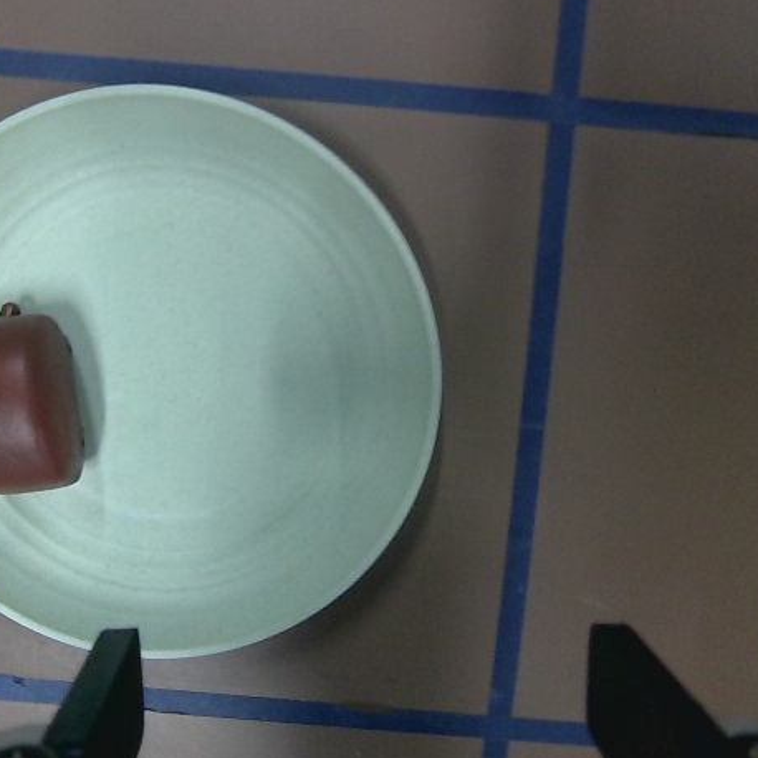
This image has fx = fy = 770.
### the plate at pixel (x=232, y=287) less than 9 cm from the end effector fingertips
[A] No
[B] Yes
[A]

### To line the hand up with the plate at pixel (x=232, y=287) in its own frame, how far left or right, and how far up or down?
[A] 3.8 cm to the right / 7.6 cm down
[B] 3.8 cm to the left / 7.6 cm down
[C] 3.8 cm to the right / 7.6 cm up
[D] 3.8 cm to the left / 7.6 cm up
[D]

